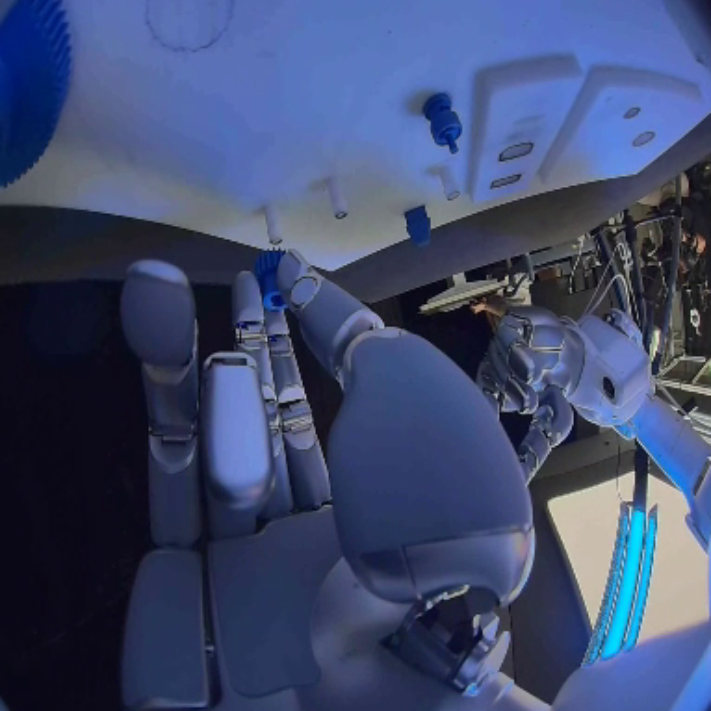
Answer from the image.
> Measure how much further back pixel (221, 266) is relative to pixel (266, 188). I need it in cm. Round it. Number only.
8
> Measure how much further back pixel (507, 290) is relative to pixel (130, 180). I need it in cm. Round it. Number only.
130
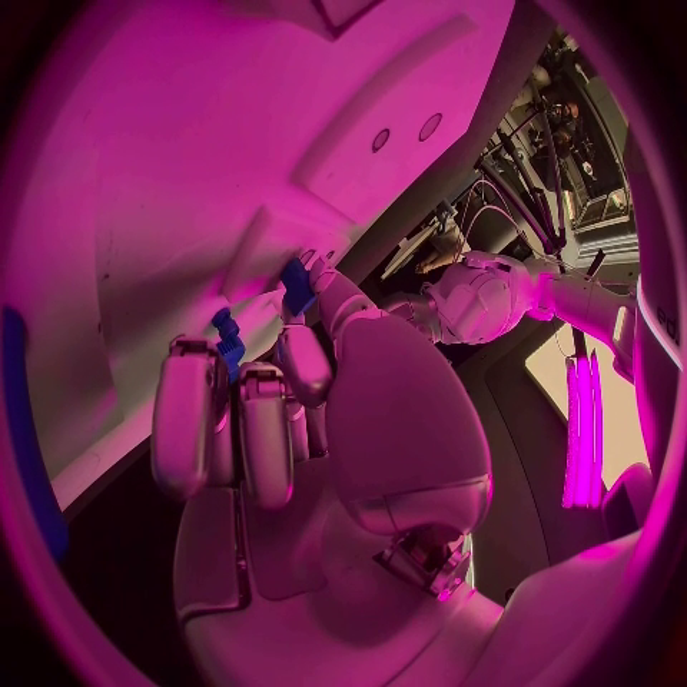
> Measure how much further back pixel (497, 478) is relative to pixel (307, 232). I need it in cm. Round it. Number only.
104
